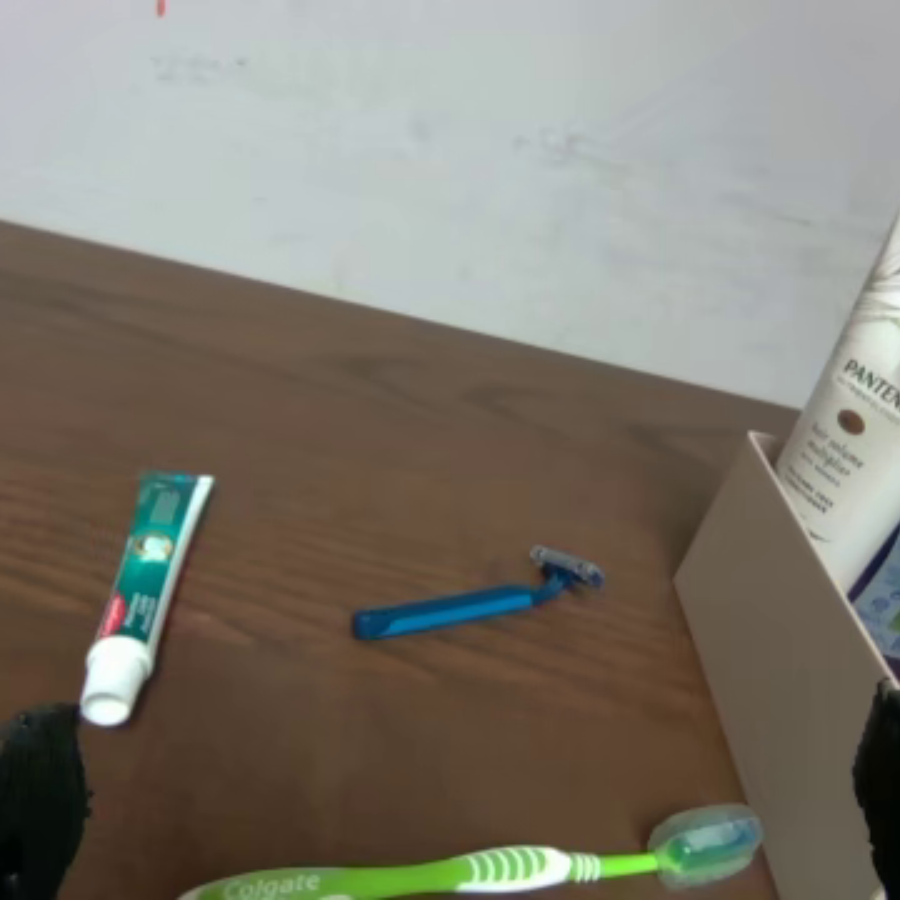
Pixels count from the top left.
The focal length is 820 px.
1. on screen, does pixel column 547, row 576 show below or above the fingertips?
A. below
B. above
B
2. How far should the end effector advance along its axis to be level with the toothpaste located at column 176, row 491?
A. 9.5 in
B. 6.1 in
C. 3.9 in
A
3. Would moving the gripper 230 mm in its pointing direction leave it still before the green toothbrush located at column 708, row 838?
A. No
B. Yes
A
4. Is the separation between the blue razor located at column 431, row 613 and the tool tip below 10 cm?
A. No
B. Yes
A
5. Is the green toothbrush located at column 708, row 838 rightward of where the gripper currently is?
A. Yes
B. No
A
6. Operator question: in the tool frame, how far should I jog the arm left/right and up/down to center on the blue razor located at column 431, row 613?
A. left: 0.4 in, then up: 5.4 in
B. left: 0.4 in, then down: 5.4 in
B
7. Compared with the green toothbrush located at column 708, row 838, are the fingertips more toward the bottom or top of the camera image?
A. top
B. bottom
A
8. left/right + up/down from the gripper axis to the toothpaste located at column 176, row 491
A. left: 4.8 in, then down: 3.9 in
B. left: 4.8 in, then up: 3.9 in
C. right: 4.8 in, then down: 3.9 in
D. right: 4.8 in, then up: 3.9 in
A
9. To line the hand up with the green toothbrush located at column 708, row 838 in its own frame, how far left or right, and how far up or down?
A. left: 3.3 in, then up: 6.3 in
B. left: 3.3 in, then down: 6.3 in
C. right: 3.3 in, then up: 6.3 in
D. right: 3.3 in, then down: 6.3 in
D
